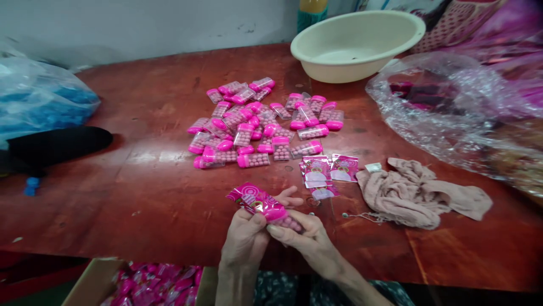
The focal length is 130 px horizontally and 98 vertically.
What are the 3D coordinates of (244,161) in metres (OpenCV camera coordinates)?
(-0.065, 0.027, 0.290)

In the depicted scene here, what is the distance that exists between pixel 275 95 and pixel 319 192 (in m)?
0.377

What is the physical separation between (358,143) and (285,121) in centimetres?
19.0

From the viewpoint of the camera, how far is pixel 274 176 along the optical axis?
28.6 centimetres

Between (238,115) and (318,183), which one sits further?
(238,115)

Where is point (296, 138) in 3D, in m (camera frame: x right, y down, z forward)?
(0.054, -0.043, 0.322)

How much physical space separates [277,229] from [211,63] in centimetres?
74.0

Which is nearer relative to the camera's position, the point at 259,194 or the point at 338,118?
the point at 259,194

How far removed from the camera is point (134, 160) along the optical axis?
1.147ft

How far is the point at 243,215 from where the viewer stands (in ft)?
0.615

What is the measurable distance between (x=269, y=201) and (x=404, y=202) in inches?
8.66

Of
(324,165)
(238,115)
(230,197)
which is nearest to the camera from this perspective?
(230,197)

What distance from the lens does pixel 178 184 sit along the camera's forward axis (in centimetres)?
30.2

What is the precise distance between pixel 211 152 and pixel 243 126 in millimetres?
106

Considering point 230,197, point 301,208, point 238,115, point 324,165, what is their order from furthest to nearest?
point 238,115
point 324,165
point 301,208
point 230,197

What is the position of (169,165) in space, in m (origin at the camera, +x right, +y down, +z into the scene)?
(-0.262, 0.043, 0.330)

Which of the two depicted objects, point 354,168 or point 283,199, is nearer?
point 283,199

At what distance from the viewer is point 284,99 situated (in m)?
0.393

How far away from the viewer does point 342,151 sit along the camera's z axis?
29.9 centimetres

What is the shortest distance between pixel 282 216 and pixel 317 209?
11.4cm

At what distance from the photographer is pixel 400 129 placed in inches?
11.57

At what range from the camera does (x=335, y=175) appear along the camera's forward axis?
0.272 meters

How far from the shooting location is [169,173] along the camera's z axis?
31.9 cm
